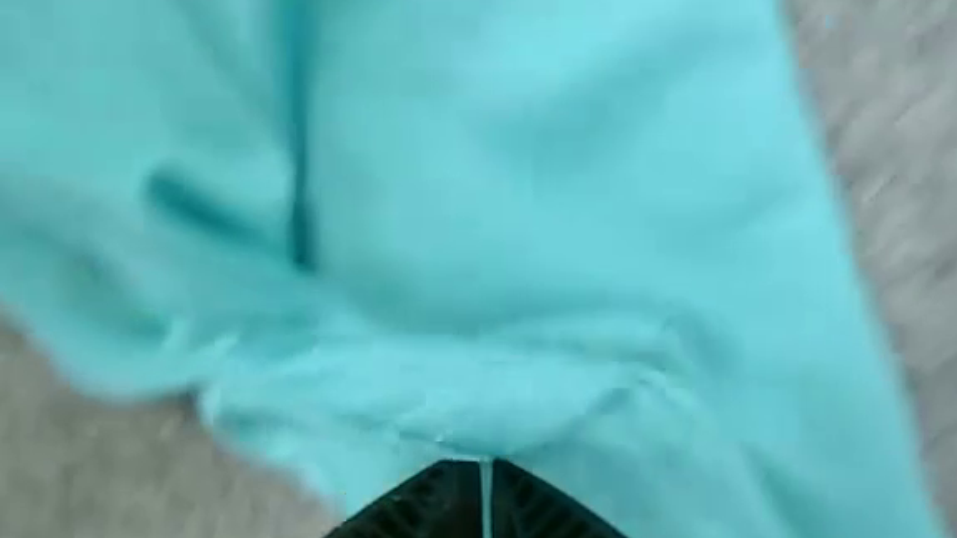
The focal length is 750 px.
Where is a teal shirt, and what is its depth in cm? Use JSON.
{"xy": [550, 239], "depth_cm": 13.3}
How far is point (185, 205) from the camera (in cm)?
13.1
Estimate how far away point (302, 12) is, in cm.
12.1
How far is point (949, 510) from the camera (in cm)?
16.2
